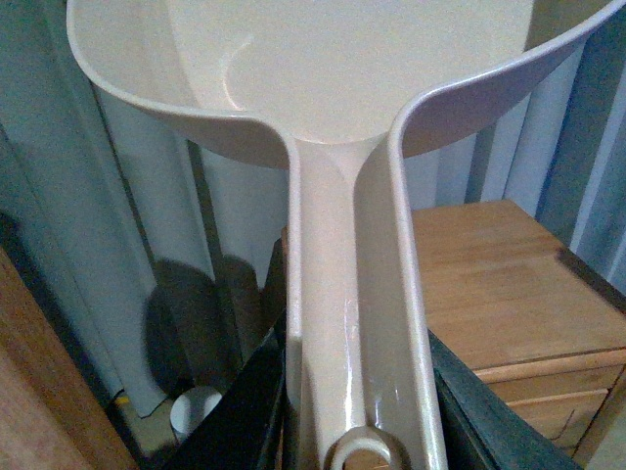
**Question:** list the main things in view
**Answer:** Dustpan, wooden cabinet, curtains, white round object, black gripper fingers

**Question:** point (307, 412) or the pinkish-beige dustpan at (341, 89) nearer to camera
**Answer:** point (307, 412)

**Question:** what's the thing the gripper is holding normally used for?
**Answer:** It's used to collect dirt and debris swept up from the floor.

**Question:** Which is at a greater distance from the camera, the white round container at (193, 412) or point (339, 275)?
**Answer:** the white round container at (193, 412)

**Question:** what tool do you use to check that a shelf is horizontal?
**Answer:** A spirit level

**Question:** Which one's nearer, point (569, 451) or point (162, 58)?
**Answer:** point (162, 58)

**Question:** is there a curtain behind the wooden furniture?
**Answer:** Yes, a light blue-grey curtain hangs behind it.

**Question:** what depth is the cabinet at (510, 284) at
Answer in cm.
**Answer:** roughly 60.3 centimetres

